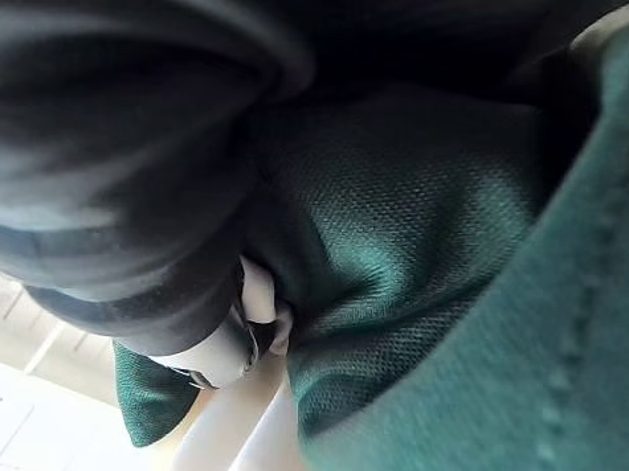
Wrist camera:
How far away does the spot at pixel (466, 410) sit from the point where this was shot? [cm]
6.0

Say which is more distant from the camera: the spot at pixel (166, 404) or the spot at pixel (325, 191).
spot at pixel (166, 404)

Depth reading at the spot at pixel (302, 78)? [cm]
7.1

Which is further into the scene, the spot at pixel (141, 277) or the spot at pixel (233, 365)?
spot at pixel (233, 365)

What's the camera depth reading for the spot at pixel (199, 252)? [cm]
6.9

